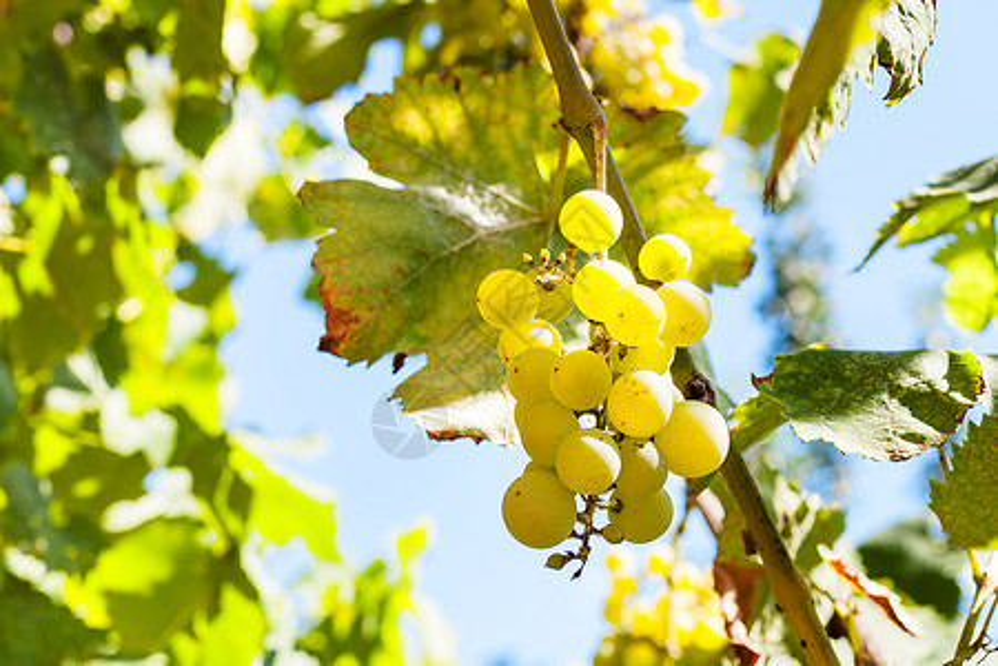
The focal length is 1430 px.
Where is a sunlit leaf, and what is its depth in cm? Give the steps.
Position in the image: (877, 398)
Opposite edges: (759, 389), (976, 398)
Apparent span = sqrt((976 - 759)^2 + (398 - 389)^2) = 217 px
Actual span ≈ 4.4 cm
Distance from the camera = focal length * actual span / apparent span = 1430 * 4.4 / 217 = 29.0 cm
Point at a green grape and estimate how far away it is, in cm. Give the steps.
Position in the image: (693, 440)
Opposite edges: (688, 478), (699, 402)
Apparent span = sqrt((699 - 688)^2 + (478 - 402)^2) = 77 px
Actual span ≈ 1.5 cm
Distance from the camera = focal length * actual span / apparent span = 1430 * 1.5 / 77 = 27.9 cm
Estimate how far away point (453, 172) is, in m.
0.363
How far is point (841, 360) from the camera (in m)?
0.297
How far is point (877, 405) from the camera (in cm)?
28.9
